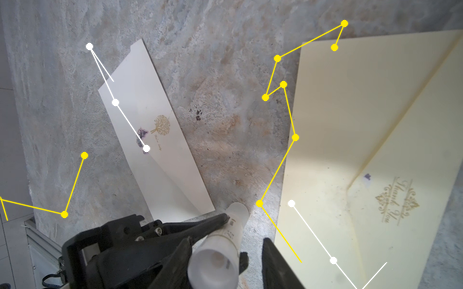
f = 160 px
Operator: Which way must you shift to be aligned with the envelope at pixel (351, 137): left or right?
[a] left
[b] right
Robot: b
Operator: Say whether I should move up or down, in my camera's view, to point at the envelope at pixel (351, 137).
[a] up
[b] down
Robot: a
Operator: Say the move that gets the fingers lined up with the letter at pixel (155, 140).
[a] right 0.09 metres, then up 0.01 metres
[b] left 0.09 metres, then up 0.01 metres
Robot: b
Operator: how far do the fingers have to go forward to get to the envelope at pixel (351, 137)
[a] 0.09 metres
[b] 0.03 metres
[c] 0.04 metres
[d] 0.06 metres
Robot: d
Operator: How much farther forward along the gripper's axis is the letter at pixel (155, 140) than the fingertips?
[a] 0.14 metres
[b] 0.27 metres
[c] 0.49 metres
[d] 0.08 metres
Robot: a
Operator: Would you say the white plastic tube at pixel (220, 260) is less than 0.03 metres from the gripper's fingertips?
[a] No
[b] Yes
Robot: b
